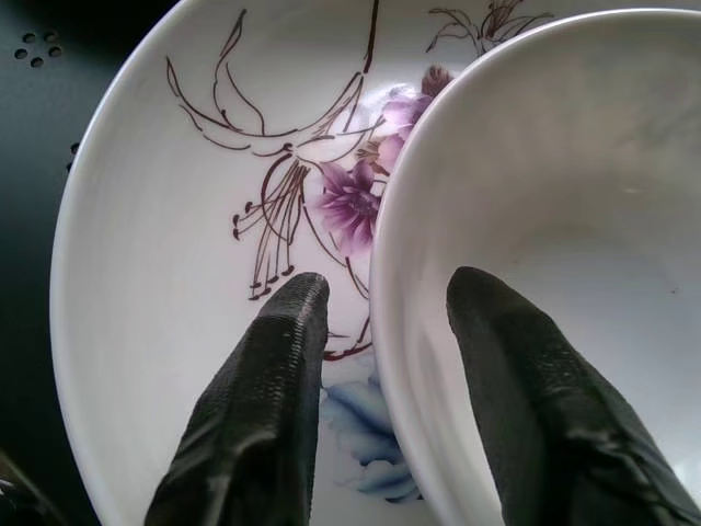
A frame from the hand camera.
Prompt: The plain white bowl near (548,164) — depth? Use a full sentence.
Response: The camera is separated from the plain white bowl near (548,164) by 4.6 inches.

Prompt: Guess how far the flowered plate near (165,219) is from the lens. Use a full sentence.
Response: The distance between the lens and the flowered plate near (165,219) is 4.9 inches.

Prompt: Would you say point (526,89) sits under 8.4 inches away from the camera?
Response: Yes

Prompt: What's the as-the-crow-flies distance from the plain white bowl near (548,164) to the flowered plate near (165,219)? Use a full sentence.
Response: The 3D distance between the plain white bowl near (548,164) and the flowered plate near (165,219) comes to 4.1 inches.

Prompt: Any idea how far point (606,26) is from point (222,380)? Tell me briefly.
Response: The distance separating point (606,26) and point (222,380) is roughly 4.4 inches.

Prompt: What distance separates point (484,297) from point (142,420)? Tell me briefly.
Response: The estimated distance from point (142,420) to point (484,297) is 3.3 inches.

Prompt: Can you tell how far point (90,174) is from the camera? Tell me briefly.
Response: The distance between the lens and point (90,174) is 4.3 inches.

